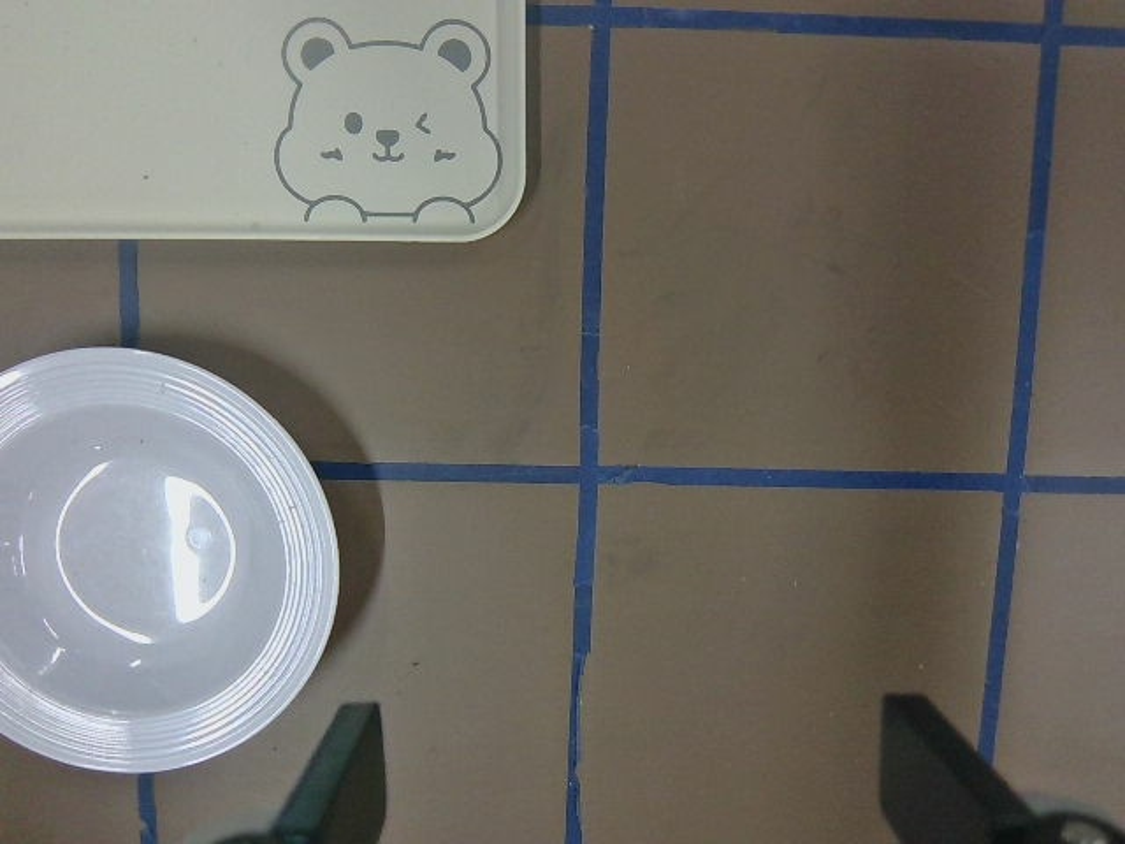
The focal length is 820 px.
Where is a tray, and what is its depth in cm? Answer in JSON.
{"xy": [185, 118], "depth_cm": 41.7}
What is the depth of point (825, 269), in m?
0.438
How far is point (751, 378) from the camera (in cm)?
44.5
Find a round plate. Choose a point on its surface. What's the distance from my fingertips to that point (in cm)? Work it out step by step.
Where the fingertips would meet: at (626, 716), depth ≈ 16.0 cm
Round plate: at (169, 561), depth ≈ 44.4 cm
Forward = object depth - fingertip depth = 44.4 - 16.0 = 28.4 cm
Right of the fingertips ≈ -22.7 cm
Down from the fingertips ≈ 1.8 cm
Straight-line distance = √(forward² + right² + down²) = √(28.4² + (-22.7)² + 1.8²) = 36.4 cm
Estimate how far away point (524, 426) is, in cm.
44.6
